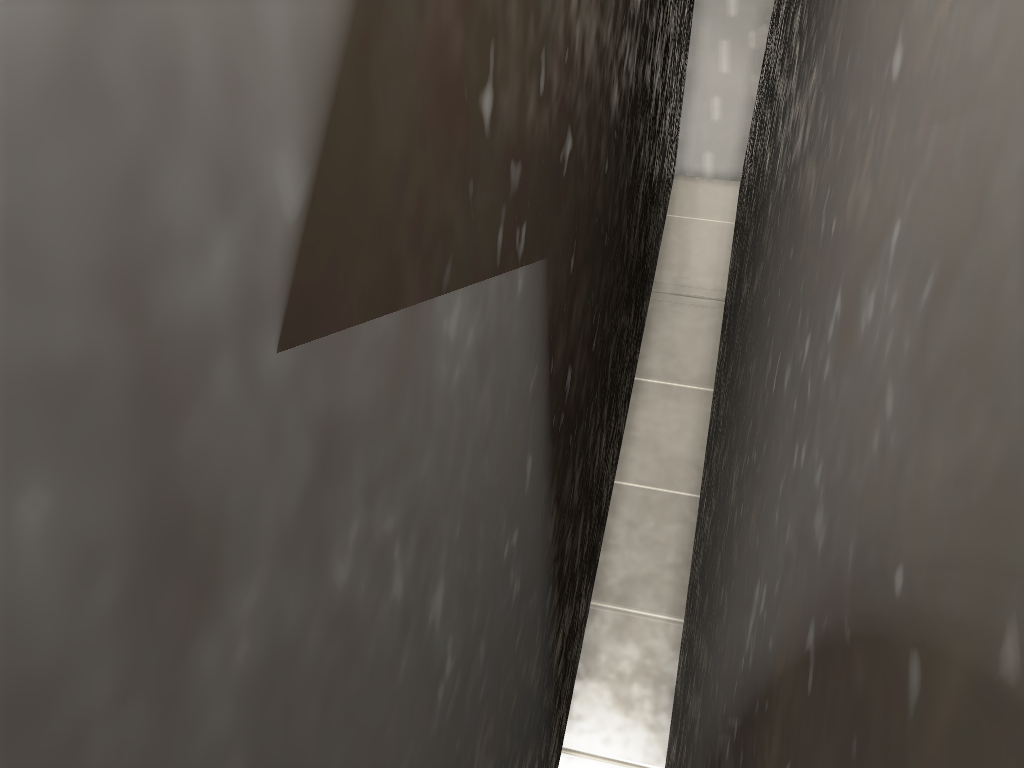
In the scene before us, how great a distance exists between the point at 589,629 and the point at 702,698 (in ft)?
2.66

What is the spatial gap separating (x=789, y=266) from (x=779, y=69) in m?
0.82

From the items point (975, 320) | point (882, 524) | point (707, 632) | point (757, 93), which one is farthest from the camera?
point (757, 93)

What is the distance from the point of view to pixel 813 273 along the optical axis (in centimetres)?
65.0

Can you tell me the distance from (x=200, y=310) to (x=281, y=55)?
0.07m

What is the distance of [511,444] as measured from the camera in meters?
0.65

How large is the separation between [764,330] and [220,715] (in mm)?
833

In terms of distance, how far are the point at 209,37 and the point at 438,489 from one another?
295mm

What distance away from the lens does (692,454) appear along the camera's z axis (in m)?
2.10

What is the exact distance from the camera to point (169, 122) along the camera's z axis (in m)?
0.19

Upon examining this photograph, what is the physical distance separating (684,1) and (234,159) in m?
1.85

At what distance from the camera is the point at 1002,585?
0.21 metres

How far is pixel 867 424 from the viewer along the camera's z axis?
0.39m

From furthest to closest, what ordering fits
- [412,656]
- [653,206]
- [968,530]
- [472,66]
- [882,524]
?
[653,206] > [412,656] > [472,66] > [882,524] > [968,530]

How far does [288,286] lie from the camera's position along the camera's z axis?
10.07 inches

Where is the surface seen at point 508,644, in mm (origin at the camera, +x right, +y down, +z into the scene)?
(-3, 226, 795)

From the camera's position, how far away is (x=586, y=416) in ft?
3.85

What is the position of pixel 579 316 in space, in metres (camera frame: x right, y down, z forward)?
(0.069, -0.069, 0.935)

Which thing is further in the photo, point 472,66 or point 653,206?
point 653,206

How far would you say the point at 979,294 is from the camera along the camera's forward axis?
0.867 feet

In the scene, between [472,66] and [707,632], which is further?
[707,632]

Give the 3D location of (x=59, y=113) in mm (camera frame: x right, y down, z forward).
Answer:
(-77, -46, 157)
